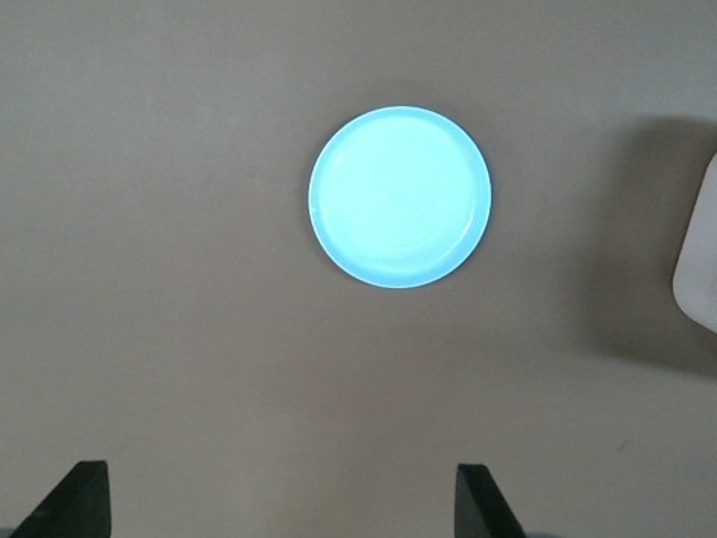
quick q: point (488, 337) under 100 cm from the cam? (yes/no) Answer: Yes.
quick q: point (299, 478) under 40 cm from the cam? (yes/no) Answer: No.
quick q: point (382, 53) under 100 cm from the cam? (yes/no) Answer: Yes.
